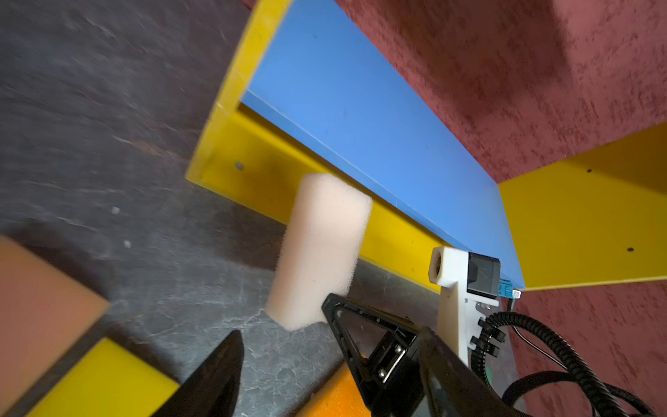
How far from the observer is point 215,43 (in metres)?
0.327

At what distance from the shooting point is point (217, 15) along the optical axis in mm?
344

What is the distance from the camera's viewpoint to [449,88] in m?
0.503

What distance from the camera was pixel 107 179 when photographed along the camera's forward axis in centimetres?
20.5

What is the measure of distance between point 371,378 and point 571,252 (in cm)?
40.3

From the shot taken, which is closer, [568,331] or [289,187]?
[289,187]

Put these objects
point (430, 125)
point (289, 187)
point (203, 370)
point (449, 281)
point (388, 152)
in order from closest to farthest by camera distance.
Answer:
1. point (203, 370)
2. point (449, 281)
3. point (388, 152)
4. point (289, 187)
5. point (430, 125)

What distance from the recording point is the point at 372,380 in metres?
0.180

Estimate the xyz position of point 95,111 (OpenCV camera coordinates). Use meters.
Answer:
(-0.217, -0.082, 0.215)

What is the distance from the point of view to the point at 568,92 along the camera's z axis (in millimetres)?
488

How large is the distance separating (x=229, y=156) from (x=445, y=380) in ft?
0.903

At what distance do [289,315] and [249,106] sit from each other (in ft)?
0.480

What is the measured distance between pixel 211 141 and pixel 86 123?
0.121m

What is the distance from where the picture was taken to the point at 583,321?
1.934ft

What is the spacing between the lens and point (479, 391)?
6.3cm

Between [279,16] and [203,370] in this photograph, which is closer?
[203,370]

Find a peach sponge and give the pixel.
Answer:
(39, 307)

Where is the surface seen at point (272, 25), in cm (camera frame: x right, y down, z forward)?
(-2.9, -8.5, 11.8)
